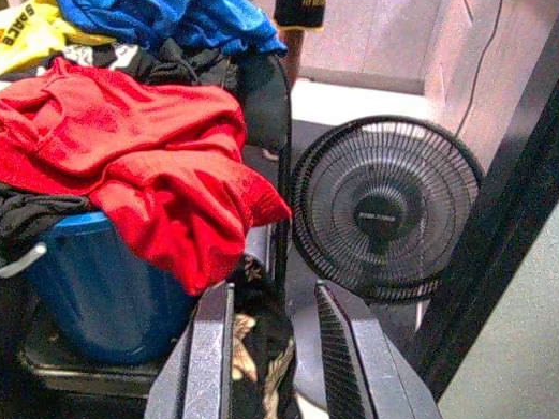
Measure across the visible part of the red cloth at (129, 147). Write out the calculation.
True size ≈ 31.9 cm
Opposite edges: (16, 82), (263, 224)
Size in the image = √((263 − 16)² + (224 − 82)²) = 285 px
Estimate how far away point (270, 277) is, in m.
0.712
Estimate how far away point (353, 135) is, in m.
0.731
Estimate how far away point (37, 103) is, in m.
0.473
